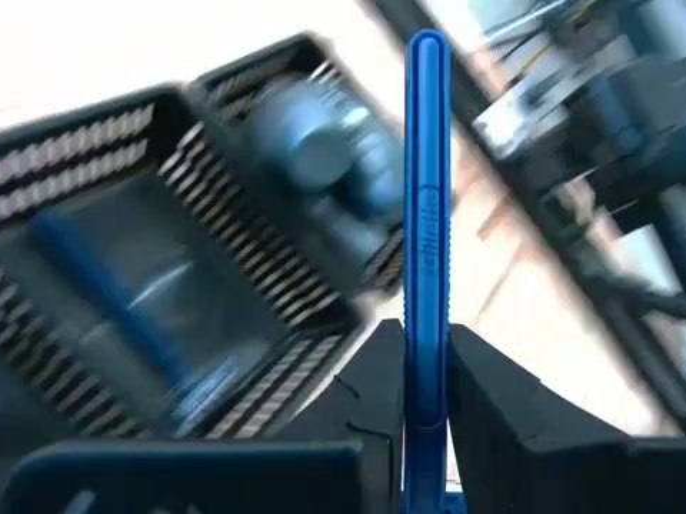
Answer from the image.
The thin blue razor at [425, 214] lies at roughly 9.1 centimetres from the camera.
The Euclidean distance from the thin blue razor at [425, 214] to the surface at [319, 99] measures 17.8 centimetres.
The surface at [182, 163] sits 25.7 centimetres from the camera.
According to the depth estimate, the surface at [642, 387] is 50.4 centimetres from the camera.
